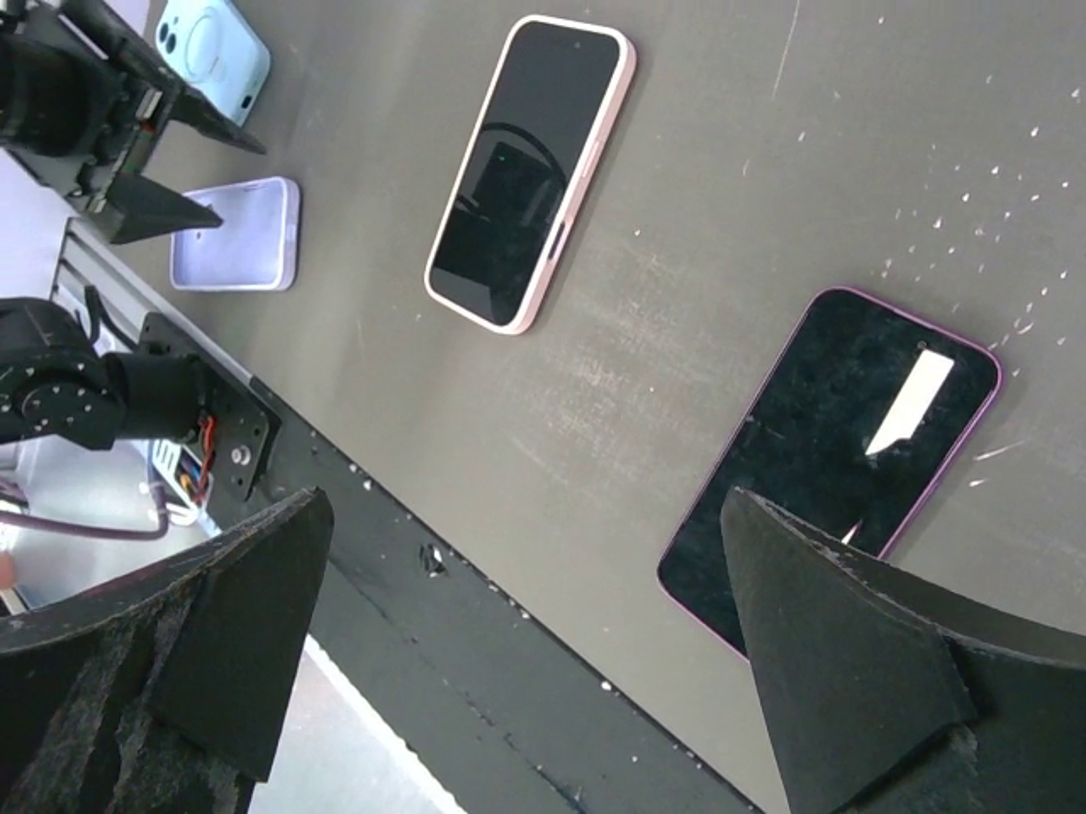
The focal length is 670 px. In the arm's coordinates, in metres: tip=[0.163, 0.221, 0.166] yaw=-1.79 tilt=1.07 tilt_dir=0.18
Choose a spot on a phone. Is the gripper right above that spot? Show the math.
Phone: at (564, 75)
Where the gripper would land: (742, 484)
Offset right in the image ≈ -0.077 m
Offset up in the image ≈ 0.193 m
Image right, in the arm's axes = (cos(yaw), sin(yaw)) = (cos(-1.79), sin(-1.79)) = (-0.217, -0.976)
Image up, in the arm's axes = (-sin(yaw), cos(yaw)) = (0.976, -0.217)
Move = offset right × image right + offset up × image up = -0.077 × (-0.217, -0.976) + 0.193 × (0.976, -0.217) = (0.205, 0.033) m
Target = tip + move = (0.163, 0.221) + (0.205, 0.033) = (0.368, 0.254) m
Length of the move = √(0.205² + 0.033²) = 0.208 m
Lined up (within 0.02 m)? 0.208 ≥ 0.02, so no
